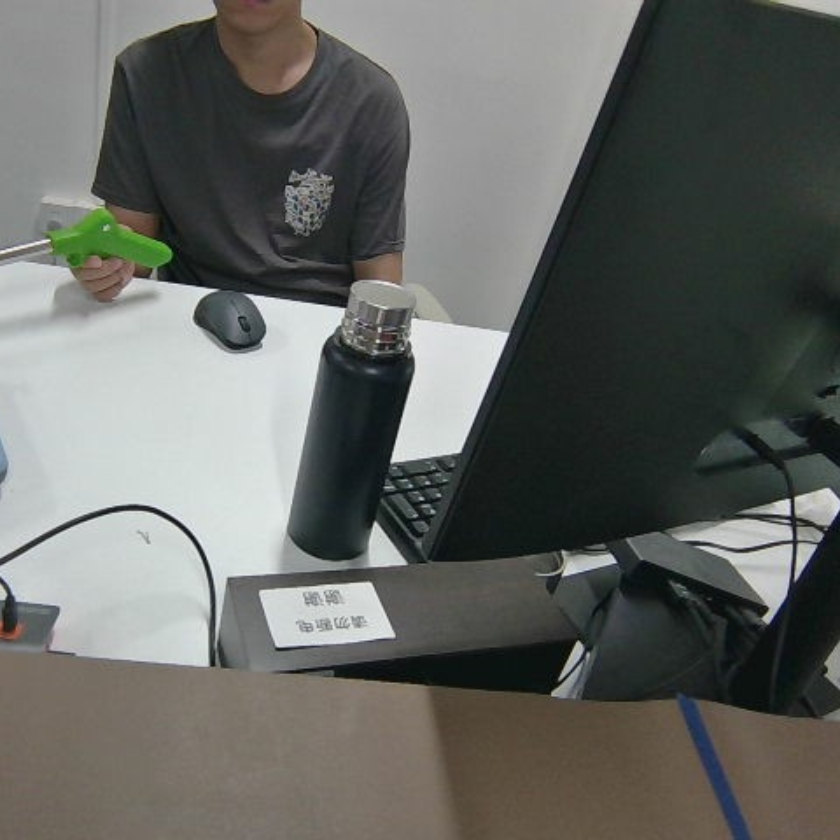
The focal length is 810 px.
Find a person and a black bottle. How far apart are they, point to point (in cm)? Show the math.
Person: at (254, 142), depth ≈ 118.5 cm
Black bottle: at (352, 422), depth ≈ 59.1 cm
Offset across the image ≈ 42.5 cm
Depth offset = 118.5 − 59.1 = 59.4 cm
Distance = √(offset across the image² + depth offset²) = √(42.5² + 59.4²) = 73.0 cm
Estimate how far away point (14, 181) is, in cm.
219.0
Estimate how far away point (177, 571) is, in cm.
61.4
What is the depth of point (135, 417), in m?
0.77
